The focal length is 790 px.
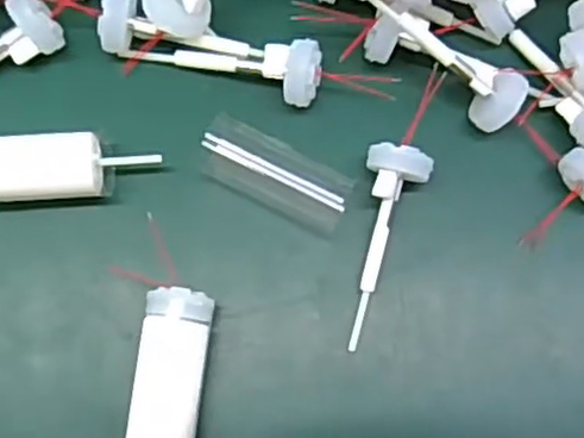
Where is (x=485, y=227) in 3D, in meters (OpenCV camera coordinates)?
(0.065, 0.003, 0.263)

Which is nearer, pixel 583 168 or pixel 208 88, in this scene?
pixel 583 168

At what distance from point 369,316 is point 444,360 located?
0.093 feet

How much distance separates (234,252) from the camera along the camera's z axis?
263 millimetres

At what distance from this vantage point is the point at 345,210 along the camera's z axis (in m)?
0.26

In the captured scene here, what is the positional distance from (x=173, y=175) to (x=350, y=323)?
7.7 centimetres

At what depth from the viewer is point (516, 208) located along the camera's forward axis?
264 mm

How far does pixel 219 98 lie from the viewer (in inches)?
10.78

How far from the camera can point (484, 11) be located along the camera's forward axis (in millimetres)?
261

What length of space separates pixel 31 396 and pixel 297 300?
0.09 metres

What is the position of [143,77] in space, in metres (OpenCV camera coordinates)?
(-0.050, -0.047, 0.276)

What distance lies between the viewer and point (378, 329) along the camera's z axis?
0.25 metres

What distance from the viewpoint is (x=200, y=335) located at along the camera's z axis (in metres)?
0.24

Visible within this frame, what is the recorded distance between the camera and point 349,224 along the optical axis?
260 millimetres

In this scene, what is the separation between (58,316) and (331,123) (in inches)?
4.31

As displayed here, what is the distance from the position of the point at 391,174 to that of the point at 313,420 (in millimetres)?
82

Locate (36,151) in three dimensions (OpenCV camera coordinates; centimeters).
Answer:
(-7.9, -2.0, 25.3)

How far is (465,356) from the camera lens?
25.2cm

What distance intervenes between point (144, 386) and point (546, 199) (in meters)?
0.14
